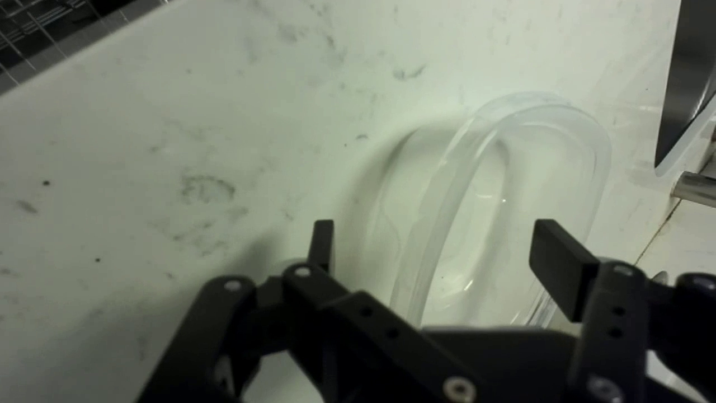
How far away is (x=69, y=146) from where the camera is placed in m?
0.12

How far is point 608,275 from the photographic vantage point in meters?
0.12

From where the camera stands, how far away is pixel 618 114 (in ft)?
1.26

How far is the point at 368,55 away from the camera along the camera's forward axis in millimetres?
183

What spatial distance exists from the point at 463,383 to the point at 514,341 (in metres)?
0.03

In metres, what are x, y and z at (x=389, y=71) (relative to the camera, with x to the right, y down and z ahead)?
(0.013, -0.062, 0.193)

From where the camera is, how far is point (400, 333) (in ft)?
0.28

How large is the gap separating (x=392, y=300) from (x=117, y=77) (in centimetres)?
17.9

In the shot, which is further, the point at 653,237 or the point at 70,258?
the point at 653,237

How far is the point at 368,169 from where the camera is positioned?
0.20 m

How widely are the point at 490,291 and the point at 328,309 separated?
274mm

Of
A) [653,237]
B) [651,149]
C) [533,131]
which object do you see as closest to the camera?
[533,131]

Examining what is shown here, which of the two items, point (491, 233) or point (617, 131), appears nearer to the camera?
point (491, 233)

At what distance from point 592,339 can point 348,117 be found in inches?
5.27

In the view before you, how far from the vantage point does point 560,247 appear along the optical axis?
140 mm

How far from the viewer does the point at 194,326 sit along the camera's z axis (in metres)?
0.10

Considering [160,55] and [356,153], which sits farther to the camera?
[356,153]

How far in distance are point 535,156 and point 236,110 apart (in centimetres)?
23.1

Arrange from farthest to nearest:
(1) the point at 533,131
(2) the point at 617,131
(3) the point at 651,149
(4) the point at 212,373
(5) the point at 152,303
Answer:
1. (3) the point at 651,149
2. (2) the point at 617,131
3. (1) the point at 533,131
4. (5) the point at 152,303
5. (4) the point at 212,373

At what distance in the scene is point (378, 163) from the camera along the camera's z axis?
20.8 cm

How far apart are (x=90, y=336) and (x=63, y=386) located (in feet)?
0.07

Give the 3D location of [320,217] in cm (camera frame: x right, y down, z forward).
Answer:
(-1.9, 0.7, 19.6)

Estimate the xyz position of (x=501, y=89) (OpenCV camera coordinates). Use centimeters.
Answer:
(8.7, -6.9, 25.3)
